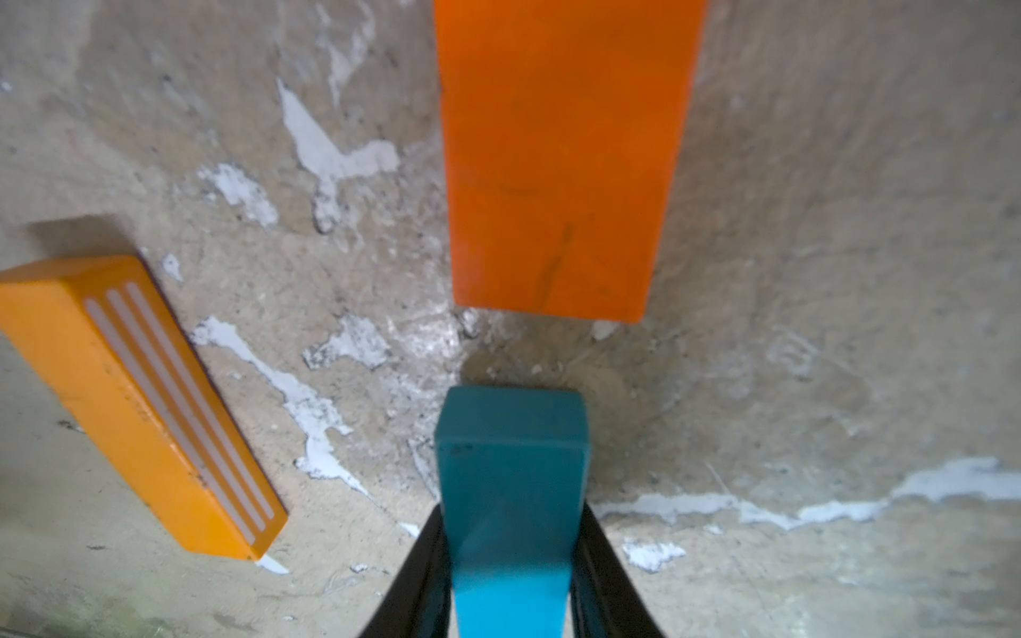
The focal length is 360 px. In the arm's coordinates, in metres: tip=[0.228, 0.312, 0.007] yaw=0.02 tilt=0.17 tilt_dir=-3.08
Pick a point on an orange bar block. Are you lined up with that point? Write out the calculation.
Orange bar block: pixel (86, 320)
Where the gripper would land: (509, 521)
Gap right in the picture ≈ -0.084 m
Gap up in the picture ≈ 0.056 m
Picture right, in the arm's axes = (cos(yaw), sin(yaw)) = (cos(0.02), sin(0.02)) = (1.000, 0.020)
Picture up, in the arm's axes = (-sin(yaw), cos(yaw)) = (-0.020, 1.000)
Move = gap right · picture right + gap up · picture up = -0.084 · (1.000, 0.020) + 0.056 · (-0.020, 1.000) = (-0.085, 0.054) m
Target = tip + move = (0.228, 0.312) + (-0.085, 0.054) = (0.143, 0.366) m
Length of the move = √((-0.085)² + 0.054²) = 0.101 m
Lined up (within 0.02 m)? 0.101 ≥ 0.02, so no
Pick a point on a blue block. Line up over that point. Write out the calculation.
Blue block: pixel (512, 437)
Where the gripper would land: (509, 521)
Gap right in the picture ≈ 0.002 m
Gap up in the picture ≈ 0.040 m
Picture right, in the arm's axes = (cos(yaw), sin(yaw)) = (cos(0.02), sin(0.02)) = (1.000, 0.020)
Picture up, in the arm's axes = (-sin(yaw), cos(yaw)) = (-0.020, 1.000)
Move = gap right · picture right + gap up · picture up = 0.002 · (1.000, 0.020) + 0.040 · (-0.020, 1.000) = (0.001, 0.040) m
Target = tip + move = (0.228, 0.312) + (0.001, 0.040) = (0.229, 0.352) m
Length of the move = √(0.001² + 0.040²) = 0.040 m
Lined up already (within 0.02 m)? 0.040 ≥ 0.02, so no
